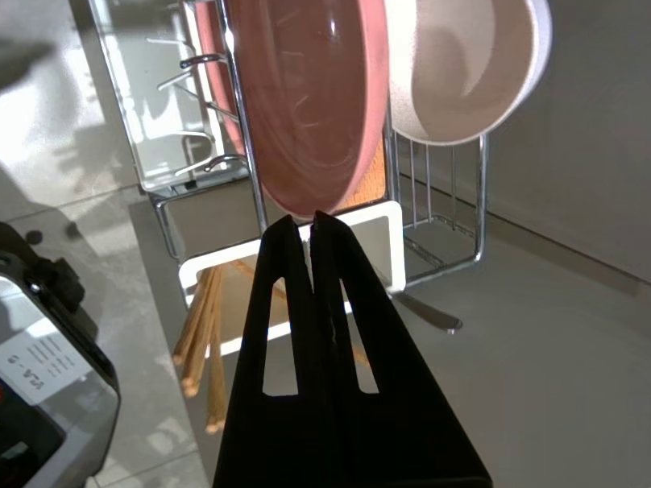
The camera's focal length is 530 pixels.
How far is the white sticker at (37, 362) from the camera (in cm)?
68.0
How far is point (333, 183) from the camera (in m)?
0.274
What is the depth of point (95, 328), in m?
0.959
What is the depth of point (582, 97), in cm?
41.1
